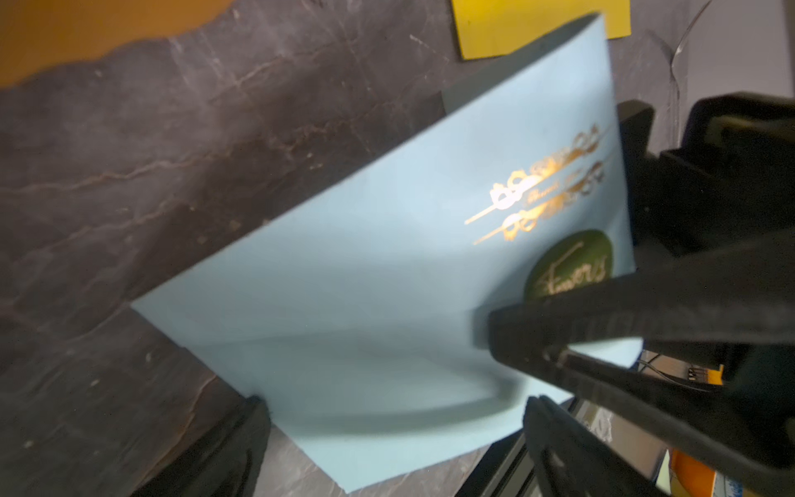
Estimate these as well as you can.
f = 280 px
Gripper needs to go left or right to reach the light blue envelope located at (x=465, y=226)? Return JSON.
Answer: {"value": "right"}
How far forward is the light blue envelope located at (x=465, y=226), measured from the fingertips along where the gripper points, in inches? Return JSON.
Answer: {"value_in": 0.3}
